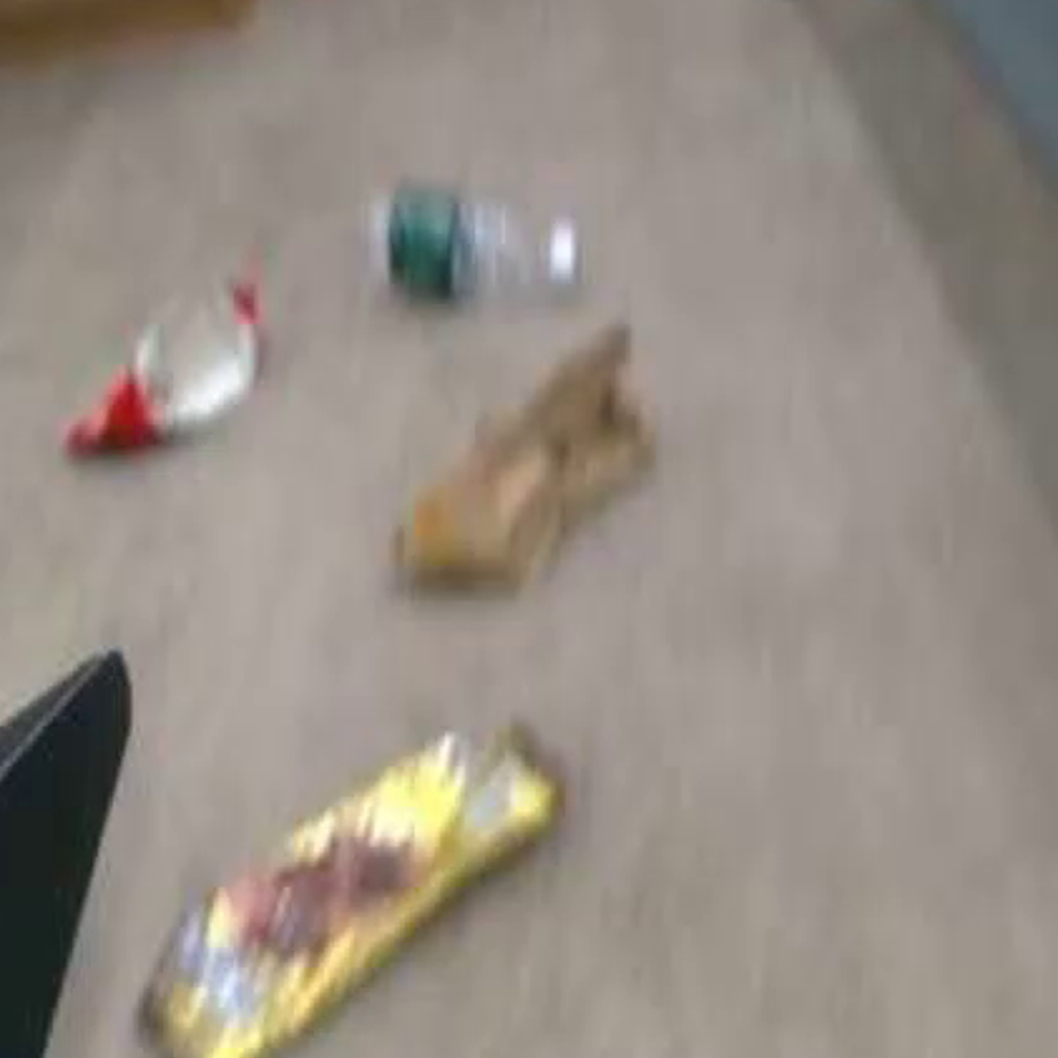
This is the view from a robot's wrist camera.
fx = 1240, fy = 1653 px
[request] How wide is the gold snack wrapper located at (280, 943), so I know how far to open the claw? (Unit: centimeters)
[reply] 7.0
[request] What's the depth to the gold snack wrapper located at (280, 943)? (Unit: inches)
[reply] 21.8
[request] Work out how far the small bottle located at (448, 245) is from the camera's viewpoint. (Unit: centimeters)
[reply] 93.7
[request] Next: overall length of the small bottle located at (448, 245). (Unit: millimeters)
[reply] 153
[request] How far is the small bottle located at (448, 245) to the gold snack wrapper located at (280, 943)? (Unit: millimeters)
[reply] 474
